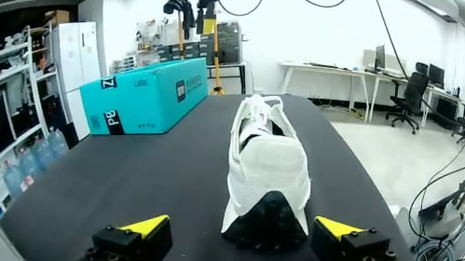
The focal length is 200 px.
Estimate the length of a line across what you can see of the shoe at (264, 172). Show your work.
Physical size ≈ 6.7 cm
Edges: (228, 169), (309, 177)
Size in pixels = √((309 − 228)² + (177 − 169)²) = 81 px
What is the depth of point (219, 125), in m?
0.48
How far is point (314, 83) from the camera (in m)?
3.13
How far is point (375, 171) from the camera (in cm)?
152.0
